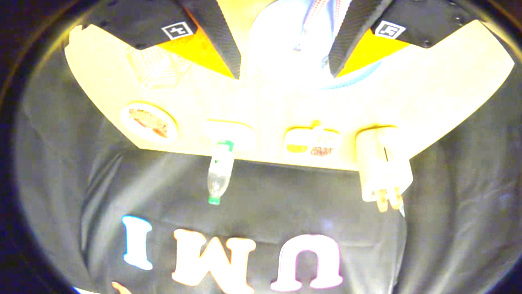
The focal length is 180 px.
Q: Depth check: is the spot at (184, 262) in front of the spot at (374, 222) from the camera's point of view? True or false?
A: true
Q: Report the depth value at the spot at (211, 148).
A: 0.662m
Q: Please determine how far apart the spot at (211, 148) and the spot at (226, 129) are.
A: 0.187m
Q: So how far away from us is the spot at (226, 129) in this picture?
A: 0.510m
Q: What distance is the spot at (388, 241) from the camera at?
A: 0.570m
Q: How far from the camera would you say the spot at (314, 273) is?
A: 0.524m
